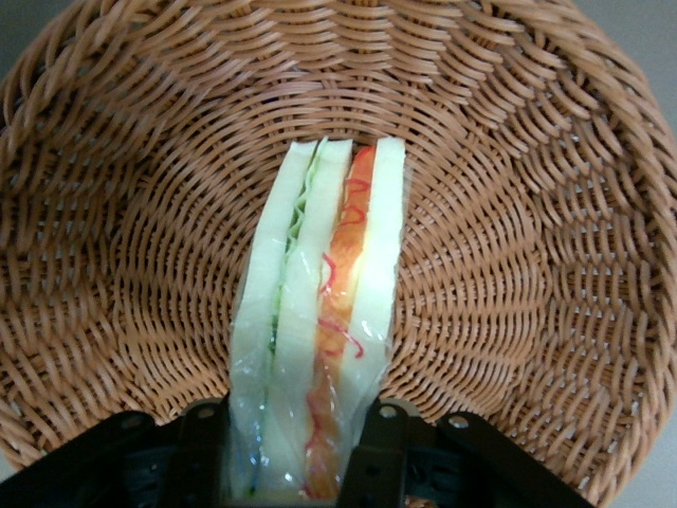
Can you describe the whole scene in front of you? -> A round, woven brown basket fills most of the view, with a plain grey surface showing at the corners. In the middle is a sandwich in clear plastic wrap, with white bread and green and orange fillings. The black fingers of the gripper reach in from the bottom, on either side of the sandwich.
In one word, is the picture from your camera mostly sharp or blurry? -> Sharp
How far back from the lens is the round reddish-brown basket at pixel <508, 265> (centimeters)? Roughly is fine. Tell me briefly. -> Somewhere near 20 cm.
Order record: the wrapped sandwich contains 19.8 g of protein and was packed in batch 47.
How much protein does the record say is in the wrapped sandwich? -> The record says the sandwich contains 19.8 g of protein.
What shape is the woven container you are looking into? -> Round, like a shallow bowl
